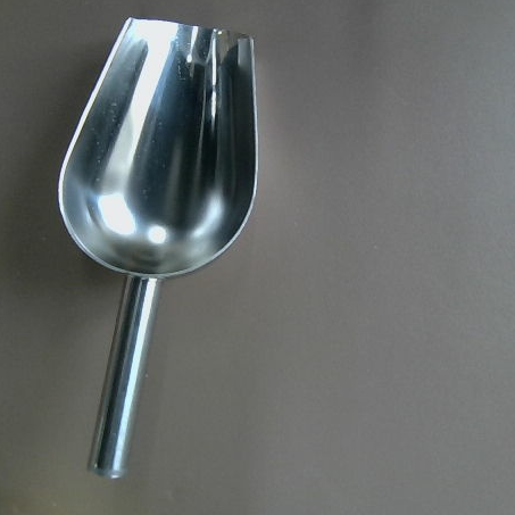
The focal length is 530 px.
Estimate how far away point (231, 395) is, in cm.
29.1
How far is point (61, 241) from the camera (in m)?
0.296
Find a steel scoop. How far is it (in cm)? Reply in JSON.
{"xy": [159, 171], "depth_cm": 27.3}
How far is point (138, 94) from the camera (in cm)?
27.3
